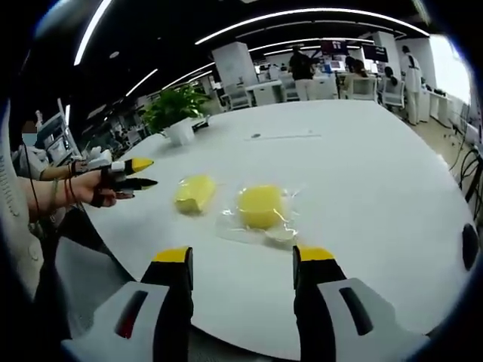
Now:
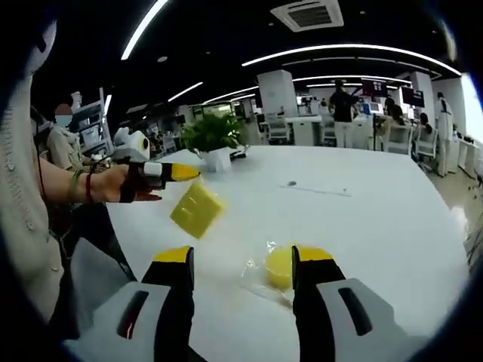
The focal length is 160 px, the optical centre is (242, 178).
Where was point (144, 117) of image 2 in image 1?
[105, 118]
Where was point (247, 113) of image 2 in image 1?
[207, 90]
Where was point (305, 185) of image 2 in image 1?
[269, 134]
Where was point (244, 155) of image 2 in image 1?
[206, 124]
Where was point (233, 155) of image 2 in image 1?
[196, 126]
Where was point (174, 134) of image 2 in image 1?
[138, 127]
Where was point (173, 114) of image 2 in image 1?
[133, 107]
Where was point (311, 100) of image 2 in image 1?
[269, 67]
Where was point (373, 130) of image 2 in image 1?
[336, 87]
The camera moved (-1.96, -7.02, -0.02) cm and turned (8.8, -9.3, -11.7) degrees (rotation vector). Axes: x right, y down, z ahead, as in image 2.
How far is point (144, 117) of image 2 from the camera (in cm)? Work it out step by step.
In image 1: (105, 118)
Lens distortion: too large to triangulate
Depth by eye ≈ 478.0 cm
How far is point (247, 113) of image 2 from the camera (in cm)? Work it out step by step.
In image 1: (207, 90)
Lens distortion: too large to triangulate
Depth by eye ≈ 548.1 cm
